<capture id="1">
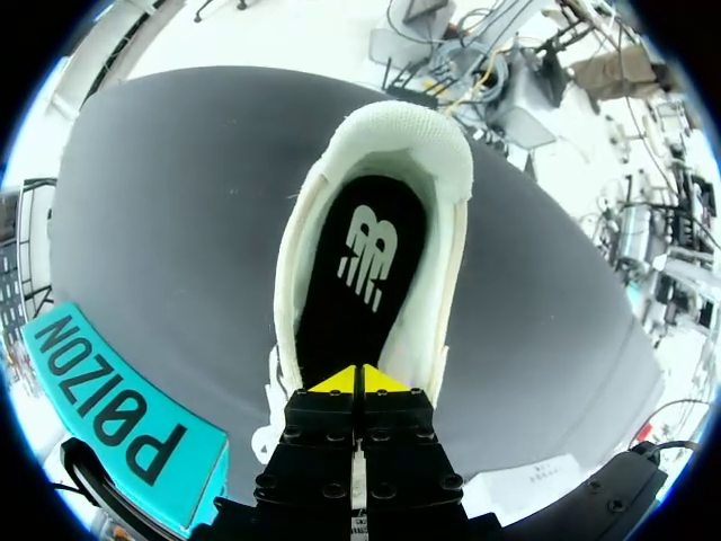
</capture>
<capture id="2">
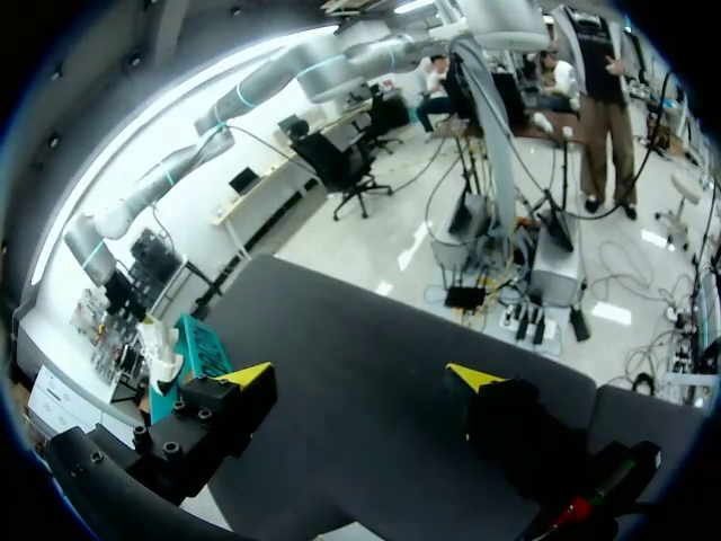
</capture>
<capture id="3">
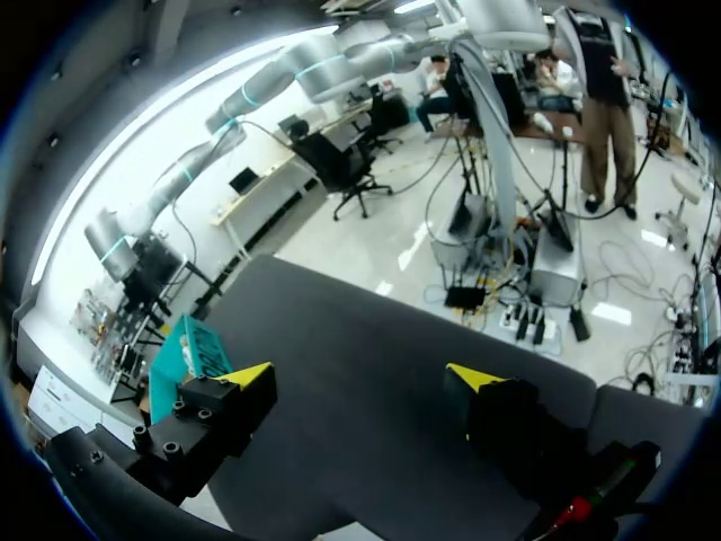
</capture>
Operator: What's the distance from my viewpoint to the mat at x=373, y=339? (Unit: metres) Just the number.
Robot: 0.456
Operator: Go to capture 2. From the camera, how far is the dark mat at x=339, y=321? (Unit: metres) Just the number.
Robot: 0.525
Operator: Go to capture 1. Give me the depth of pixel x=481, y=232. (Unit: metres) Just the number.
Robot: 0.176
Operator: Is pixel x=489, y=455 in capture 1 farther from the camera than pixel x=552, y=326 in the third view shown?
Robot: No.
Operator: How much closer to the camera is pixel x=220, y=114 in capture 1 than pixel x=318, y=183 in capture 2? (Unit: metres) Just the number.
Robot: 3.486
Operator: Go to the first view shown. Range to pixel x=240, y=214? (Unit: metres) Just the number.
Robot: 0.167
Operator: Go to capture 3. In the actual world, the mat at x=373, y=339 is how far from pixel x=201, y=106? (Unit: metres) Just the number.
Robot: 3.520
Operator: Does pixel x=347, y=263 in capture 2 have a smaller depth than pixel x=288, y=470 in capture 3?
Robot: No.
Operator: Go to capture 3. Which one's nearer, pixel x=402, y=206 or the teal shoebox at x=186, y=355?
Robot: teal shoebox at x=186, y=355
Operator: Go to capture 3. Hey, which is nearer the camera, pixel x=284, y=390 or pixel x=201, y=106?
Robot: pixel x=284, y=390
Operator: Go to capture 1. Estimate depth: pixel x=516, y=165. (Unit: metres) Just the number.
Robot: 0.767
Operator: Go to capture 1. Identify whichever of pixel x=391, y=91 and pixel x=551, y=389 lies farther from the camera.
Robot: pixel x=391, y=91
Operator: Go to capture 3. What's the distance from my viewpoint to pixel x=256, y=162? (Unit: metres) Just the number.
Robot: 2.800
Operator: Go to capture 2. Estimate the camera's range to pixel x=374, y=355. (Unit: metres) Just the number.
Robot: 0.433
